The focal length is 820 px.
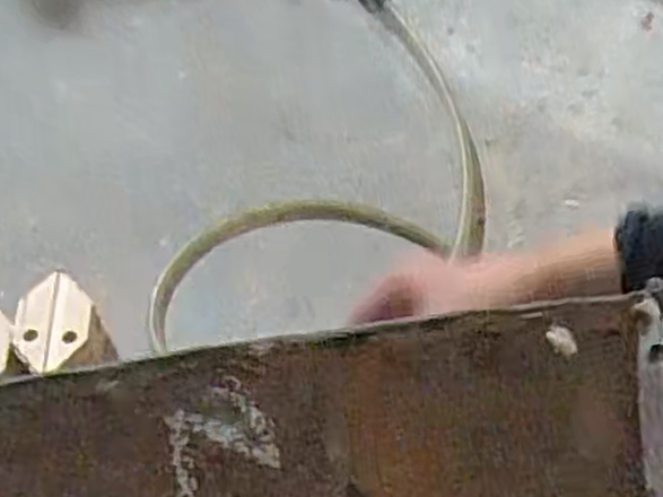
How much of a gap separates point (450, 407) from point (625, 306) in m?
0.086

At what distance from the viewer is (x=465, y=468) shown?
365 mm

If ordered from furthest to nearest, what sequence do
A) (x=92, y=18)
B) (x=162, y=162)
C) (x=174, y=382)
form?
(x=92, y=18), (x=162, y=162), (x=174, y=382)

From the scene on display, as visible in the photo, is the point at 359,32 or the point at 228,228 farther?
the point at 359,32

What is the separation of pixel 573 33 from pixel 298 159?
0.322 metres

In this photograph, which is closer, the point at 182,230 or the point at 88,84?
the point at 182,230

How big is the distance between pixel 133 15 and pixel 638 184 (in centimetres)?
55.9

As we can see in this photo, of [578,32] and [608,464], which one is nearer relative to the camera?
[608,464]

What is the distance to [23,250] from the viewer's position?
26.65 inches

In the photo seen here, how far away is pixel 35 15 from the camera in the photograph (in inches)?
34.50

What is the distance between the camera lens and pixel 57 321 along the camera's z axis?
1.882 feet

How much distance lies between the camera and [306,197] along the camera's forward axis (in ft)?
2.281

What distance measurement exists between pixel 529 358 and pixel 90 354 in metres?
0.340

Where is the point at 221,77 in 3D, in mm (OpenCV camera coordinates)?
(-100, -156, 763)

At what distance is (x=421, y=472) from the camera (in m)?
0.366

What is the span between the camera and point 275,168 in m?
0.722

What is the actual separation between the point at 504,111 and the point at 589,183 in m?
0.106

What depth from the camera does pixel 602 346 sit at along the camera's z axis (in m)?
0.342

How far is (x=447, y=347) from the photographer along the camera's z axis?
340mm

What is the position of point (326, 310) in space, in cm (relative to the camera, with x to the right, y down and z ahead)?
(-0.3, 4.6, 61.2)

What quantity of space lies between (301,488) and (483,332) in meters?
0.109

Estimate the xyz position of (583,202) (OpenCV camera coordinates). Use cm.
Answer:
(21.6, -3.9, 69.4)

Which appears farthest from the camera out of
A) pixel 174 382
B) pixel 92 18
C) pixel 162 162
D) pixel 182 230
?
pixel 92 18
